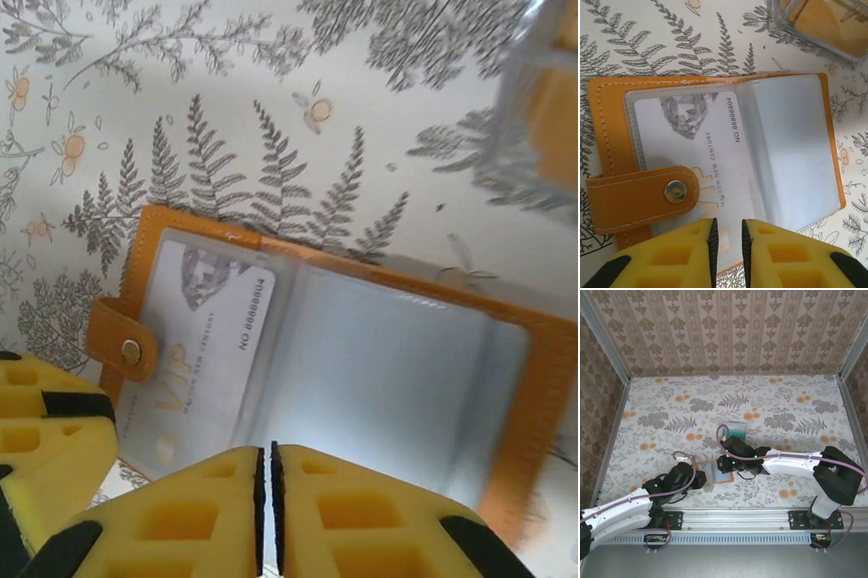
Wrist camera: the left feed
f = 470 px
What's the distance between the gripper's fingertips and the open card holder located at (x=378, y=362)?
About 5.6 centimeters straight-line.
